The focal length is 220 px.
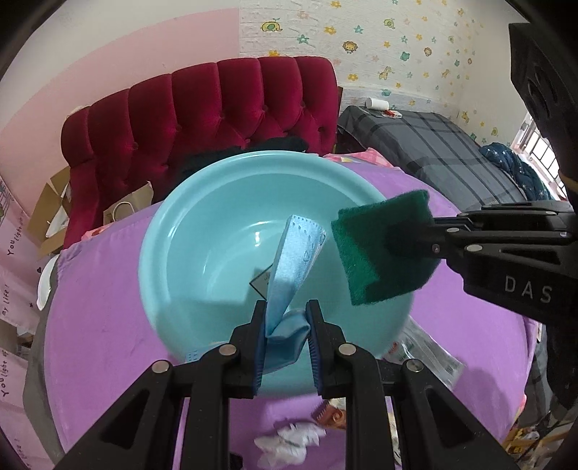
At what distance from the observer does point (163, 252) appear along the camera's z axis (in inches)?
7.90

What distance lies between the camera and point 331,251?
11.48 inches

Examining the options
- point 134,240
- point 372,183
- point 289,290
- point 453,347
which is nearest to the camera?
point 289,290

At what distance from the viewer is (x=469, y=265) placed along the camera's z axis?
63mm

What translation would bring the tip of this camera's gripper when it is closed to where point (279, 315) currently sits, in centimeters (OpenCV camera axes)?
(-0.2, -0.2, -2.3)

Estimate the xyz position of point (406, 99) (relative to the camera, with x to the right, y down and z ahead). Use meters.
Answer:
(0.832, -1.025, 1.084)

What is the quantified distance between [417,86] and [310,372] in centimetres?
178.4

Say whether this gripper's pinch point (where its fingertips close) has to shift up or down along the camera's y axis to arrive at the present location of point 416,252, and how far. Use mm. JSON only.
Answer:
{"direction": "up", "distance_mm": 34}

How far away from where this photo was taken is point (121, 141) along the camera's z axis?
0.602 meters

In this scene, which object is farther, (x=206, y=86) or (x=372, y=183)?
(x=206, y=86)

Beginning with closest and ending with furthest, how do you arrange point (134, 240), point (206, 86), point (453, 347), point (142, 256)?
point (142, 256)
point (453, 347)
point (134, 240)
point (206, 86)

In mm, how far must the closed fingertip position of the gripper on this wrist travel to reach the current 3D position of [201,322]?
115

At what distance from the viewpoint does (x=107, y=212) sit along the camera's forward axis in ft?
2.116

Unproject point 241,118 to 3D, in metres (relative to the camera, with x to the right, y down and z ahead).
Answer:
(-0.173, -0.525, 0.763)

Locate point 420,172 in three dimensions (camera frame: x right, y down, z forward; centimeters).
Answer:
(58.0, -33.1, 77.6)

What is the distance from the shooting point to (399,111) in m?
1.073

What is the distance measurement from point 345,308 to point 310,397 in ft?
0.365

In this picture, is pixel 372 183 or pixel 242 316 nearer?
pixel 242 316

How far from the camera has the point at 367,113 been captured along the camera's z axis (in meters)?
0.976

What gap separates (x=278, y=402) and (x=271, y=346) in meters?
0.155

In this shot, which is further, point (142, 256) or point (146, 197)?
point (146, 197)

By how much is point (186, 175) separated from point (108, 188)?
1.306ft

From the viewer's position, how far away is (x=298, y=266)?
12.0 cm

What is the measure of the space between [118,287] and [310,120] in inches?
37.60

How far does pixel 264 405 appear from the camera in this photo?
194 millimetres

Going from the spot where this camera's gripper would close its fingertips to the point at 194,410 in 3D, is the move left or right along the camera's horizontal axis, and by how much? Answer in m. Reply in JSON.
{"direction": "left", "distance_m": 0.025}

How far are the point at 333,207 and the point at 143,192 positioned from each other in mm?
708
